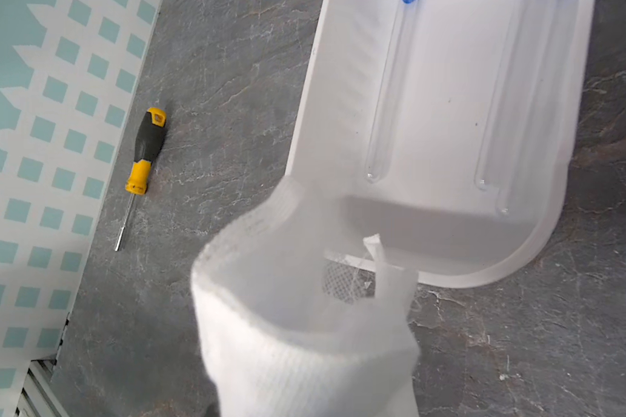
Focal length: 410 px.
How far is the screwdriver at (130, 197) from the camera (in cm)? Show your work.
Real size ≈ 19.0 cm
Opposite edges: (114, 250), (159, 108)
Size in the image = √((159 - 114)² + (250 - 108)²) = 149 px
Depth = focal length · real size / size in the image = 410 · 19.0 / 149 = 52.3 cm
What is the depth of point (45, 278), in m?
0.654
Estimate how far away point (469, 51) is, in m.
0.291
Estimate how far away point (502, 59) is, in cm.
27.2
